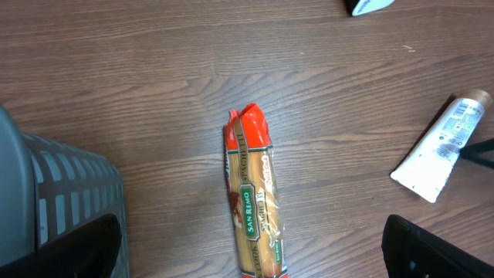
Operator: remaining end effector advance to the white Pantene sachet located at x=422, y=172? A rough figure will do. Use a full sentence.
Robot: The axial distance from the jaws to the white Pantene sachet is 286 millimetres.
Operator: Tell me whether the white Pantene sachet is left or right of the end effector. Use a full sentence.
Robot: To line up with the white Pantene sachet, the gripper must shift right.
